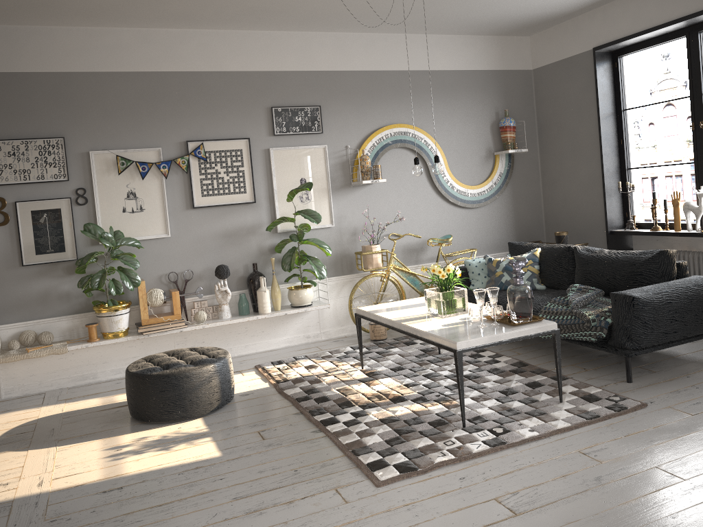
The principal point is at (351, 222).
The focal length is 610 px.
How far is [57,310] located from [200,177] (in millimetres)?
1628

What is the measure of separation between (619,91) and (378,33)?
248 cm

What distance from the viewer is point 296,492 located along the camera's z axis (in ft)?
9.45

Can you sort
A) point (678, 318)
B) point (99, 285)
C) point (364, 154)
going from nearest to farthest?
point (678, 318), point (99, 285), point (364, 154)

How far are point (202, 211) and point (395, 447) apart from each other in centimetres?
307

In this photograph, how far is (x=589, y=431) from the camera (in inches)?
128

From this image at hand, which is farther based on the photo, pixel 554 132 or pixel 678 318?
pixel 554 132

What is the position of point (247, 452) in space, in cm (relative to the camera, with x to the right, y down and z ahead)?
(-58, 129, 340)

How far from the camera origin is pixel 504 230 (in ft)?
22.3

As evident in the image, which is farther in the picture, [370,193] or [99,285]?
[370,193]

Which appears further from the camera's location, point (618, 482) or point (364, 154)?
point (364, 154)

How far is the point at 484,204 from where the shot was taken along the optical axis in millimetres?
6641

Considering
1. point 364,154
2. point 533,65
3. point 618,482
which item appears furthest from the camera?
point 533,65

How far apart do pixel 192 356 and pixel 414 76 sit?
3.67 metres

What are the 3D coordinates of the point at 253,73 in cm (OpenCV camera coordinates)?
(-92, -139, 569)

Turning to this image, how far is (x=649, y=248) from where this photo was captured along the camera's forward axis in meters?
6.03

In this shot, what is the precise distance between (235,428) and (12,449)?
1390 mm

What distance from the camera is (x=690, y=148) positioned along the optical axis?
3925cm

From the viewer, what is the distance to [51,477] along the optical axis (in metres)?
3.30

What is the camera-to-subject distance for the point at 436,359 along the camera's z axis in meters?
4.81

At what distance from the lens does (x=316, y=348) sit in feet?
18.4

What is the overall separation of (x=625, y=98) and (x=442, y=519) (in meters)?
4.94

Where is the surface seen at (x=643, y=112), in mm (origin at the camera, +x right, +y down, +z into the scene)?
(20345, -7652, 42304)
